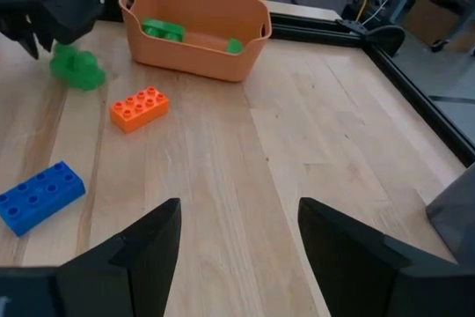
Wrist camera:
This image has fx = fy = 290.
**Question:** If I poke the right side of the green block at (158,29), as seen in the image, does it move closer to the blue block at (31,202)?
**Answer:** Yes

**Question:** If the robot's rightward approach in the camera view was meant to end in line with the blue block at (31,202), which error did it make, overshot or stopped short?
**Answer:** Overshot

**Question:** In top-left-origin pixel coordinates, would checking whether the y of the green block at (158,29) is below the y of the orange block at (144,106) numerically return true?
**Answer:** Yes

